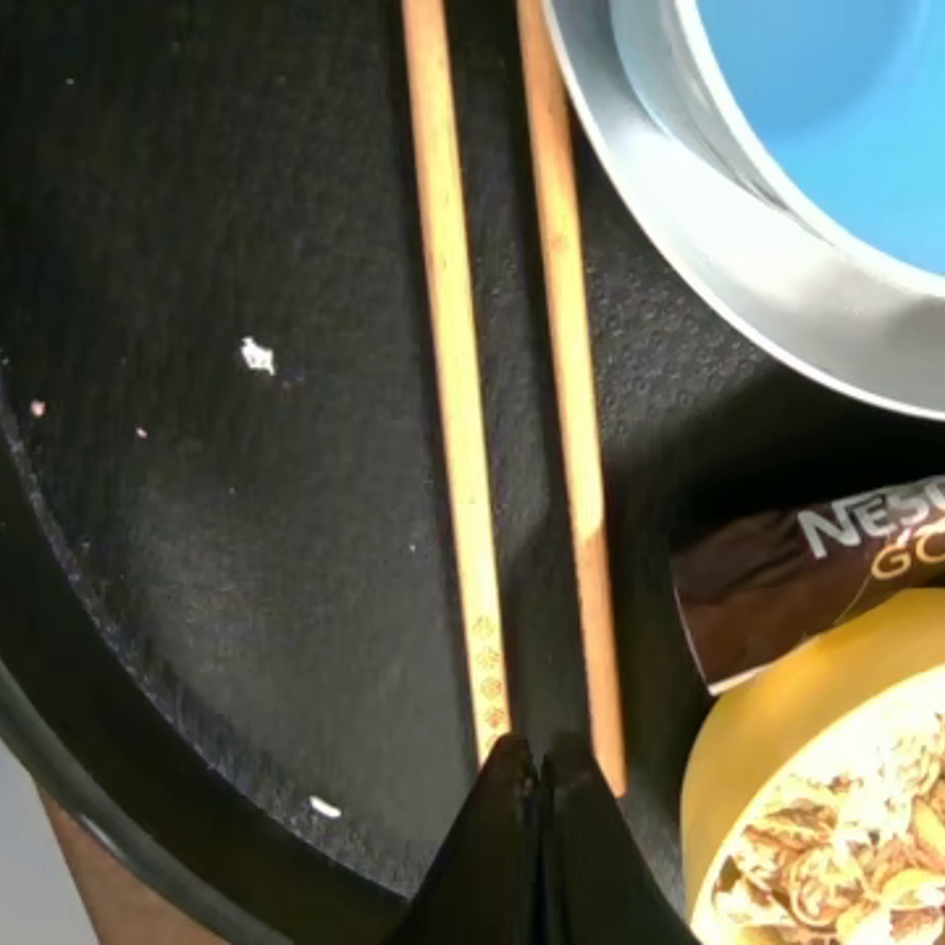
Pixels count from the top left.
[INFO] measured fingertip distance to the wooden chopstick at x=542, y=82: 11 centimeters
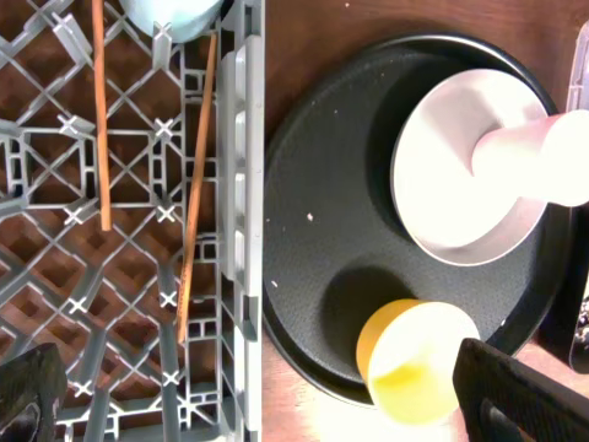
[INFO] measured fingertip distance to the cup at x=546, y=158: 32 centimeters
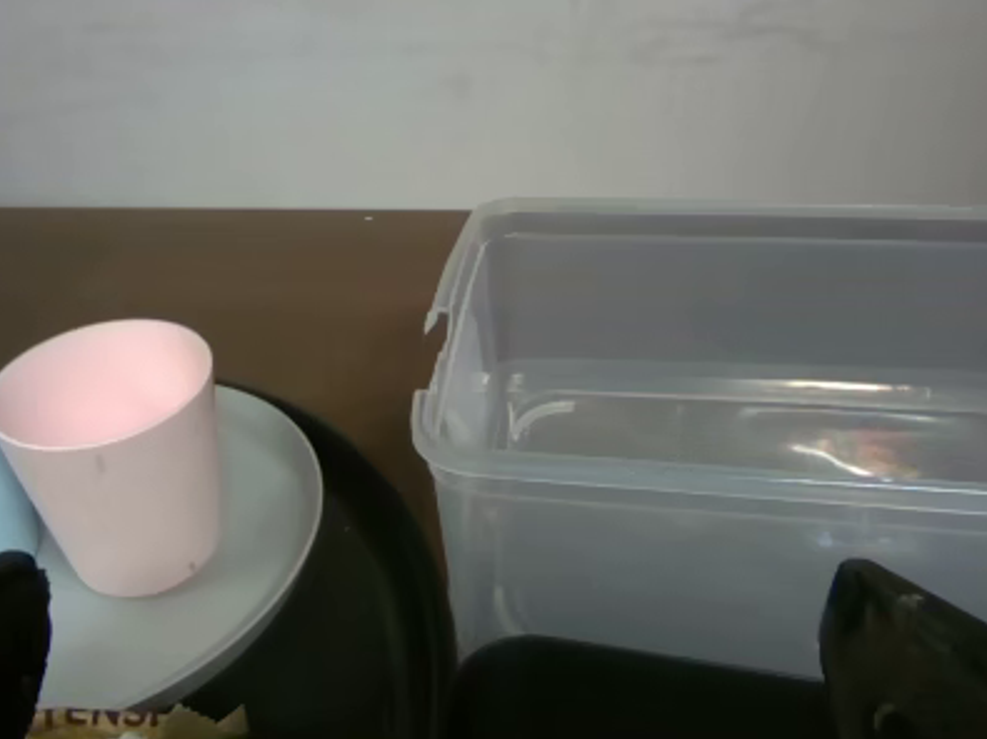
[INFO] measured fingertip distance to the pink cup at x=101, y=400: 22 centimeters
